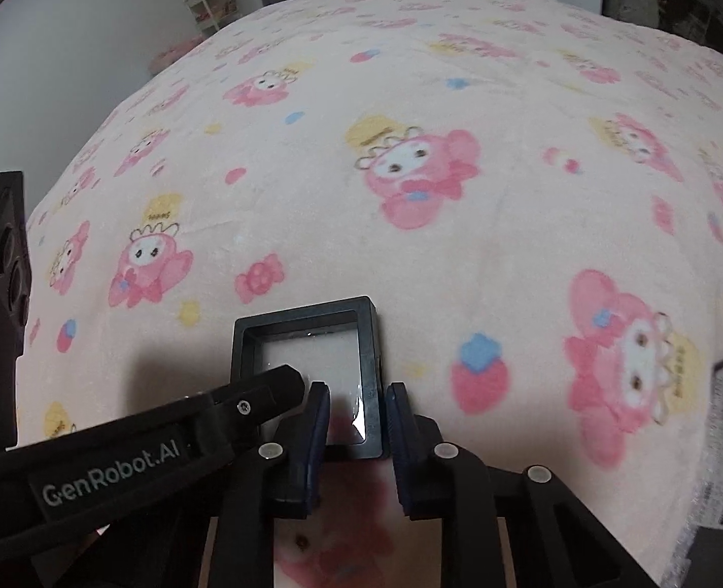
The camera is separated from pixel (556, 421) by 10.0 centimetres.
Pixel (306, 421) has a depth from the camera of 9.1 centimetres.
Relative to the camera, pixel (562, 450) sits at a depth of 9.4 centimetres.
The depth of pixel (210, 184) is 20.6 centimetres.
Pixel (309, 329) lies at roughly 14.0 centimetres from the camera.
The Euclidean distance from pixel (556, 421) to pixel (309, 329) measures 11.5 centimetres.
